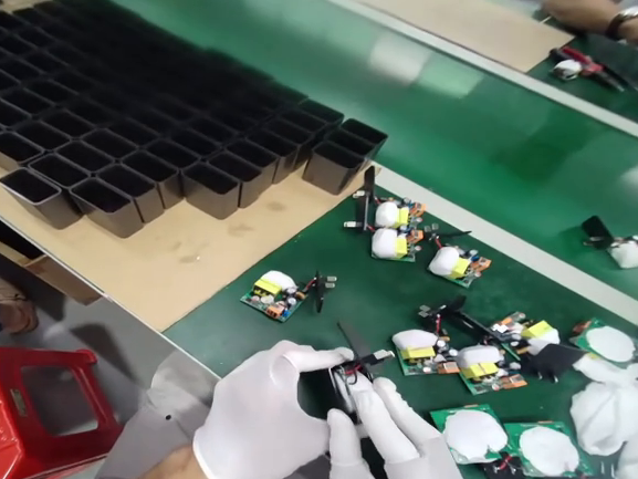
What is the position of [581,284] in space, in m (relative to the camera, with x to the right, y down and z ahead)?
(0.293, 0.072, 0.466)

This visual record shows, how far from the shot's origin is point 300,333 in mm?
345

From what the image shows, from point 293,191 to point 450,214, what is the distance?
0.640ft

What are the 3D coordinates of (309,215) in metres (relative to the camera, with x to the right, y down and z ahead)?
(-0.014, -0.035, 0.432)

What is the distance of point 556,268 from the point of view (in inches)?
18.50

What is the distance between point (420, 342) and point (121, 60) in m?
0.538

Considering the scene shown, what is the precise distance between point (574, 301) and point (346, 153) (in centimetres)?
34.4

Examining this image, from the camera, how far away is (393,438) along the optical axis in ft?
0.702

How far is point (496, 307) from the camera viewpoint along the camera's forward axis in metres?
0.415

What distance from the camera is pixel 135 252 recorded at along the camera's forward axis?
35.1cm

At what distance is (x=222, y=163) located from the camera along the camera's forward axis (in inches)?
15.02

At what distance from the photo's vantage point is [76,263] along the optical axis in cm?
32.7

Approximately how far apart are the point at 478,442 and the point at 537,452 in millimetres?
53

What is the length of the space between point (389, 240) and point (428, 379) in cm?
18.8

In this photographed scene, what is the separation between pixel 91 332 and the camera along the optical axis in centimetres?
93.7

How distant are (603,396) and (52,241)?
0.565m

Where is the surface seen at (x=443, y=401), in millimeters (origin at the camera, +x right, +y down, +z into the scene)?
(113, 197, 334)

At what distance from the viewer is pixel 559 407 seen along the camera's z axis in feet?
1.162
